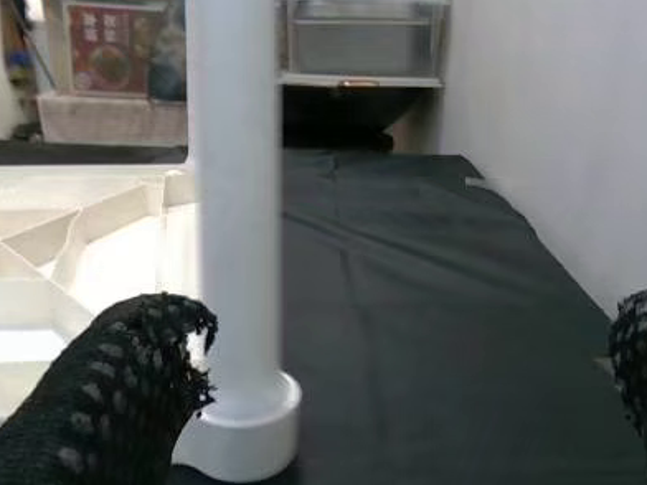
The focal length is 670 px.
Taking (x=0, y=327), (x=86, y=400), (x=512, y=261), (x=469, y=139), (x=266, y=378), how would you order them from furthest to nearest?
(x=469, y=139), (x=512, y=261), (x=0, y=327), (x=266, y=378), (x=86, y=400)

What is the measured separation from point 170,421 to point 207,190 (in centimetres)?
19.9

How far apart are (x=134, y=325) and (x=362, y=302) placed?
0.46 metres

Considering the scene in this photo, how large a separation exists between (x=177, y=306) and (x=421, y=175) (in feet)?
2.79

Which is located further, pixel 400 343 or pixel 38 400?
pixel 400 343

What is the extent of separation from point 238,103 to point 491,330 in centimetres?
30.3

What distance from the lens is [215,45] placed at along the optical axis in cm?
26.2

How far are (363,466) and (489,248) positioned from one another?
373 millimetres

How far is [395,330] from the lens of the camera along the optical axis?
49.0cm

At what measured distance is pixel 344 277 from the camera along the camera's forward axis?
1.910 ft

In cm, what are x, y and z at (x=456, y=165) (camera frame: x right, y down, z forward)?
(19.5, -11.1, 98.1)

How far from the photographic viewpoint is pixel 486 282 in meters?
0.58

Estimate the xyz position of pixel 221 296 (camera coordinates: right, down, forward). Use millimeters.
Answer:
(-43, 23, 289)

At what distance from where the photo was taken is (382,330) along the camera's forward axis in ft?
1.60

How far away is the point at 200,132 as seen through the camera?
275 mm

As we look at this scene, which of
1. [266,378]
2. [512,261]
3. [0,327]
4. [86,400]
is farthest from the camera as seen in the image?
[512,261]

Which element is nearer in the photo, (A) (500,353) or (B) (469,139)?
(A) (500,353)

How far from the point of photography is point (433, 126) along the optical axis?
47.22 inches

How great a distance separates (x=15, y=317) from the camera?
437 millimetres

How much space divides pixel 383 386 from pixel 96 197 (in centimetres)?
38.1

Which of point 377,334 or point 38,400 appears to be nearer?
point 38,400

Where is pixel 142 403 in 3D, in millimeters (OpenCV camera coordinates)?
(-21, 19, 79)

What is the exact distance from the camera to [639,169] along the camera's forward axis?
57.4 cm
